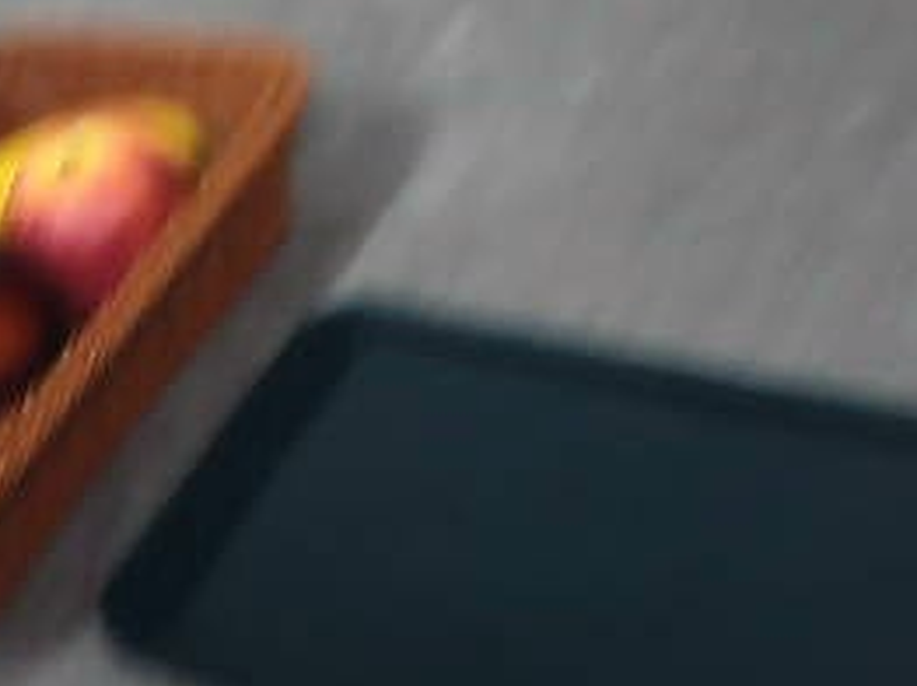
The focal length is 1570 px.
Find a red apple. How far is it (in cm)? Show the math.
Location: (96, 194)
Edge pixels: (31, 263), (145, 140)
Span in pixels = √((145 - 31)² + (263 - 140)²) = 168 px
Real span ≈ 5.9 cm
Distance = focal length · real span / span in pixels = 1570 · 5.9 / 168 = 55.1 cm
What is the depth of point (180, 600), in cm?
50.9
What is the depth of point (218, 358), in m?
0.590
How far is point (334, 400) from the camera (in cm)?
55.0
